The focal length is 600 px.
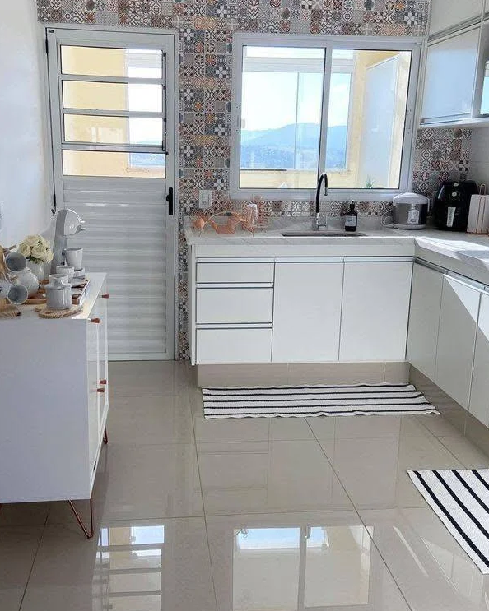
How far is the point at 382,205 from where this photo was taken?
422 centimetres

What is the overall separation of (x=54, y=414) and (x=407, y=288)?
94.5 inches

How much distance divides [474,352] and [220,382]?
5.08 feet

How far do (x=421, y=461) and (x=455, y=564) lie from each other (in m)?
0.77

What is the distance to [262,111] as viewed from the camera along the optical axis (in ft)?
13.3

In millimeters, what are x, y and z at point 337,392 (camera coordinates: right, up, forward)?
(588, -550, 3839)

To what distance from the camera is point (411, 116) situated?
4.15 meters

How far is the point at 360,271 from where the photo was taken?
373cm

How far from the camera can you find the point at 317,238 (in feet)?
12.0

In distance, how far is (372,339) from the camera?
385cm

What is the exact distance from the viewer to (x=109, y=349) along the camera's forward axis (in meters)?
4.23

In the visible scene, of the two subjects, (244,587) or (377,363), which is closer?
(244,587)

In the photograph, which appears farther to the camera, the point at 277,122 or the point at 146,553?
the point at 277,122

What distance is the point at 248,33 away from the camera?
152 inches

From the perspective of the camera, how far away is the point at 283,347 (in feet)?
12.4

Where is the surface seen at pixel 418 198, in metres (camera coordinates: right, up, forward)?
(1.15, 0.71, 4.03)

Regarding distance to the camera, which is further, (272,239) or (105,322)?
(272,239)

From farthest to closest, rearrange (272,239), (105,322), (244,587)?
(272,239), (105,322), (244,587)

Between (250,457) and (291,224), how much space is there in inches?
69.5

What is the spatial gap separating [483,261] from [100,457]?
209 cm

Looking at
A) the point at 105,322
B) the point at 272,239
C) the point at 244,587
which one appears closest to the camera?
the point at 244,587

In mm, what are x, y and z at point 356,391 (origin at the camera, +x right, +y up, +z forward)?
(714, -545, 3881)

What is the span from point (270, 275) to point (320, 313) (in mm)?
408
